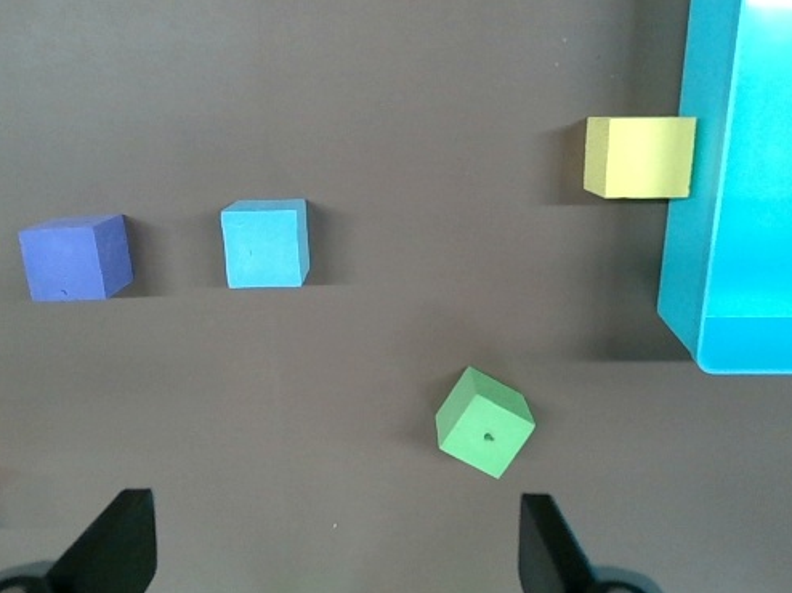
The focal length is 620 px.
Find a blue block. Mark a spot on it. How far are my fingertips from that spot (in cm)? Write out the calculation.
Where the fingertips would meet: pixel (343, 507), depth ≈ 16.4 cm
Blue block: pixel (263, 231), depth ≈ 48.2 cm
Ahead = object depth − fingertip depth = 48.2 − 16.4 = 31.8 cm
Right of the fingertips ≈ -8.3 cm
Down from the fingertips ≈ -9.8 cm
Distance = √(ahead² + right² + down²) = √(31.8² + (-8.3)² + (-9.8)²) = 34.3 cm
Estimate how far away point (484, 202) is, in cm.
53.2
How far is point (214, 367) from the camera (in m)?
0.579
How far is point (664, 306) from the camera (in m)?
0.531
